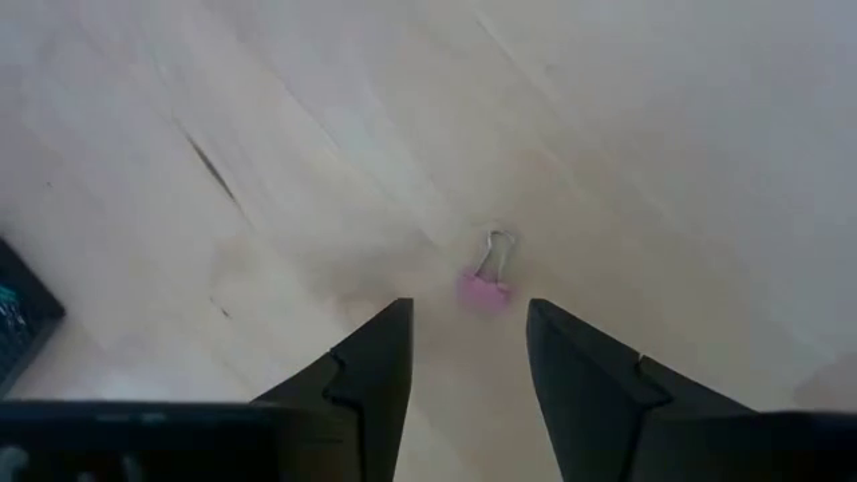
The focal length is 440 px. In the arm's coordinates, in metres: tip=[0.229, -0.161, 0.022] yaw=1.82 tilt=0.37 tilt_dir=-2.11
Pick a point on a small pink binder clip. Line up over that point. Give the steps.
Small pink binder clip: pixel (485, 289)
Spot straight below the gripper: (492, 293)
Offset right in the picture ≈ -0.002 m
Offset up in the picture ≈ 0.000 m
Picture right, in the arm's axes = (cos(yaw), sin(yaw)) = (cos(1.82), sin(1.82)) = (-0.247, 0.969)
Picture up, in the arm's axes = (-sin(yaw), cos(yaw)) = (-0.969, -0.247)
Move = offset right · picture right + offset up · picture up = -0.002 · (-0.247, 0.969) + 0.000 · (-0.969, -0.247) = (0.000, -0.002) m
Goal = tip + move = (0.229, -0.161) + (0.000, -0.002) = (0.229, -0.163) m
Length of the move = √(0.000² + (-0.002)²) = 0.002 m
Lined up already (within 0.02 m)? 0.002 < 0.02, so yes
